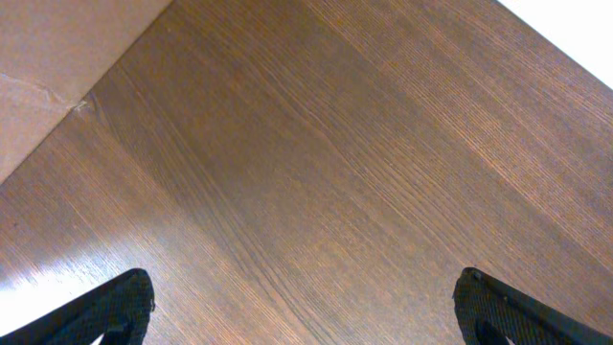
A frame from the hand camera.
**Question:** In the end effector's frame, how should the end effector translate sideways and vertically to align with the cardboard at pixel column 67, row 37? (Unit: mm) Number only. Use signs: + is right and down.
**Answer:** [-259, -57]

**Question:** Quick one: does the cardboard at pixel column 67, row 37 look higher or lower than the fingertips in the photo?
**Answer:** higher

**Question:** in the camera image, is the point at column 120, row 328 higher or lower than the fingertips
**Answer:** lower

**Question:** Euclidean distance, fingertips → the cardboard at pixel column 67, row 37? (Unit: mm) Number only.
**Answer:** 394

